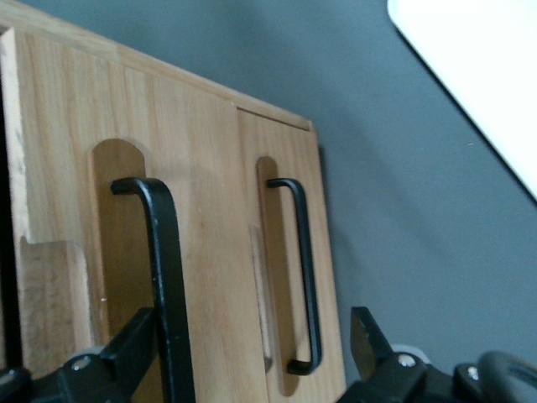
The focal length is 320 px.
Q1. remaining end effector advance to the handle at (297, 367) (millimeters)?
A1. 104 mm

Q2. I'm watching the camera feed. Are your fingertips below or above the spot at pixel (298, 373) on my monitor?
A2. above

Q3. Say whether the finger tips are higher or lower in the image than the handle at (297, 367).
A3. higher

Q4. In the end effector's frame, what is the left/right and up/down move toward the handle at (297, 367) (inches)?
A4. right by 1.2 in, down by 3.9 in

